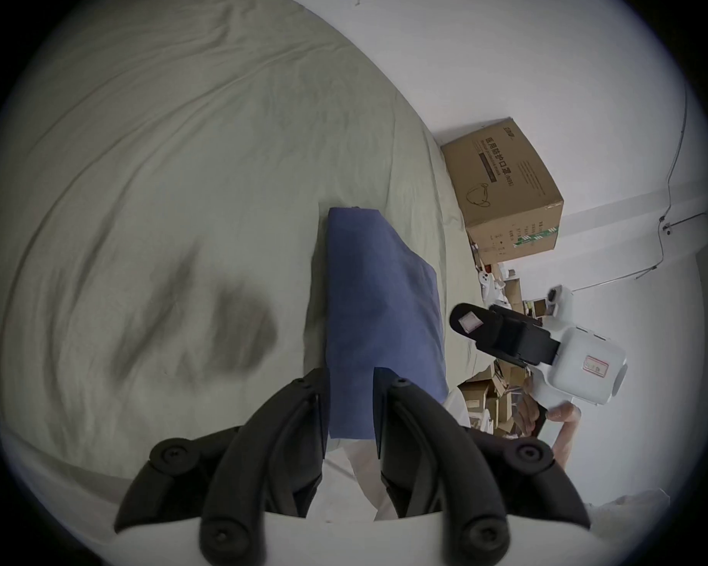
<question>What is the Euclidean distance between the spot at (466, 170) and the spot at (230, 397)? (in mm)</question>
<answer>1250</answer>
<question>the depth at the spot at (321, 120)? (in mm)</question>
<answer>232</answer>
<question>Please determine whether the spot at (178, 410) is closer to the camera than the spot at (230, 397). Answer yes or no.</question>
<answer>Yes.</answer>
